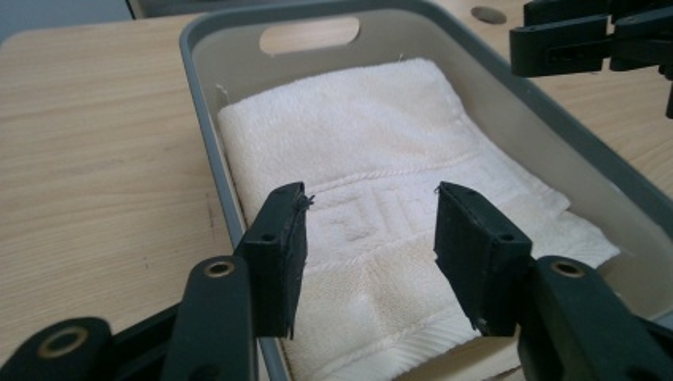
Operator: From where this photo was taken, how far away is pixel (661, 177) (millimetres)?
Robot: 300
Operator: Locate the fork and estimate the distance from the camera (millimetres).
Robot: Not found.
